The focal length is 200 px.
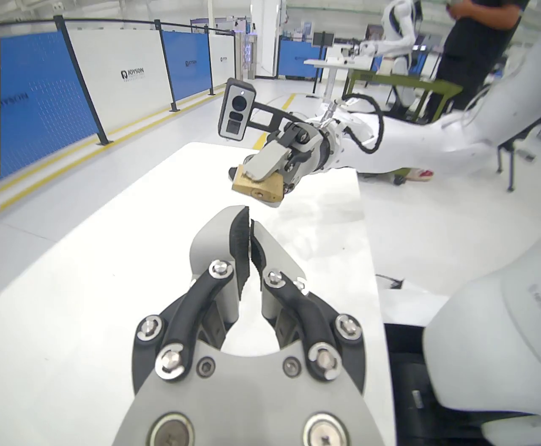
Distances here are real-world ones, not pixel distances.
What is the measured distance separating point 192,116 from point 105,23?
1379 mm

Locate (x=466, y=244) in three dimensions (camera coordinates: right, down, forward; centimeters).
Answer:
(144.2, 12.8, 129.4)

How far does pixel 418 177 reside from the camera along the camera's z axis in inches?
73.76

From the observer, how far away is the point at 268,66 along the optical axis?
4.64 meters

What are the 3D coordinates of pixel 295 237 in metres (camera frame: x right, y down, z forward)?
(0.080, 0.024, 0.412)

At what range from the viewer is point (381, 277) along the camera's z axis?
3.497 feet

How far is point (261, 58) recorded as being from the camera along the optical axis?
4561 mm

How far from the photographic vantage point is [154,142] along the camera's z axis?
2.29m

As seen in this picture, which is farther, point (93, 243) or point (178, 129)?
point (178, 129)

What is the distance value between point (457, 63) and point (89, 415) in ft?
7.82

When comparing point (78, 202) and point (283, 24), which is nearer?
point (78, 202)

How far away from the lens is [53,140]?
5.654 ft

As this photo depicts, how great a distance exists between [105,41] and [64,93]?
74.0cm

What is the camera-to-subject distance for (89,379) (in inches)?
8.75

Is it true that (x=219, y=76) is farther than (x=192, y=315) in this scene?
Yes

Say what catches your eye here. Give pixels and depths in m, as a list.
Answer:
- lock (265, 190): 0.172 m

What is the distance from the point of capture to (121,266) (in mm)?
345

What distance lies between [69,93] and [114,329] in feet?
8.34
